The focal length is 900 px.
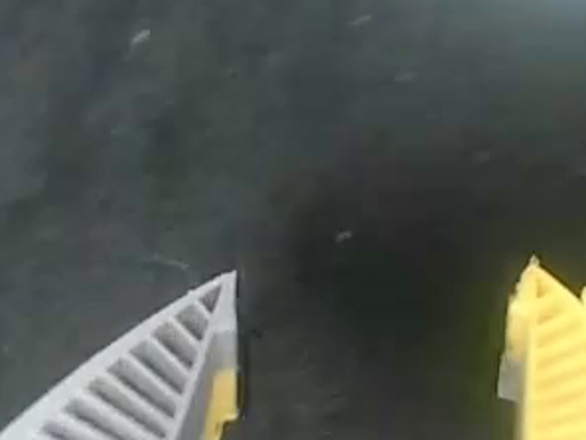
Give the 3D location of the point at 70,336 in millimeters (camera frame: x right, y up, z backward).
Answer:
(-34, -18, -140)

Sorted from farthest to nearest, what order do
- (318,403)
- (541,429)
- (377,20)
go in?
(318,403) → (377,20) → (541,429)

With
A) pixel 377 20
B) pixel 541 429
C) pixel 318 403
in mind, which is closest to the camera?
pixel 541 429

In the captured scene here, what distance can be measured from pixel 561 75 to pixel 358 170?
0.101 ft

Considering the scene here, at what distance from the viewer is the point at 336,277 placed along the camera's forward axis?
133mm

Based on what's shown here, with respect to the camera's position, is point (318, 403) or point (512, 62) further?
point (318, 403)

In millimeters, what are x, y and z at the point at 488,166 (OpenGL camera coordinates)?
(28, 7, -125)

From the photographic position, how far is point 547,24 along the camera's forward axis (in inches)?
4.61

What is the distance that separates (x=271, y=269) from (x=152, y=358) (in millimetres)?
28

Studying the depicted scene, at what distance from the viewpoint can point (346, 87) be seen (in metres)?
0.122

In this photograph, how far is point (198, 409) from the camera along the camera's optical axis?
0.107 metres

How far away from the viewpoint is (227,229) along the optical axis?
5.17 inches

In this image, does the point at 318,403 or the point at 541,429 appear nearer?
the point at 541,429

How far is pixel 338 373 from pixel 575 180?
0.046 m

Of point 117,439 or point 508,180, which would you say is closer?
point 117,439

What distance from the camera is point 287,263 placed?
13.3cm

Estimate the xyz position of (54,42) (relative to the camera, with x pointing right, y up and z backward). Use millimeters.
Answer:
(-32, 24, -121)

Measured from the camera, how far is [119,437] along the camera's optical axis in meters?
0.097

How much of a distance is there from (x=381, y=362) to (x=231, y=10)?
0.058 m

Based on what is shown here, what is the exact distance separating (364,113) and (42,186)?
4.7 cm

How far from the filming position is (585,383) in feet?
0.337

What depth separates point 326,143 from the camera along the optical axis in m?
0.126
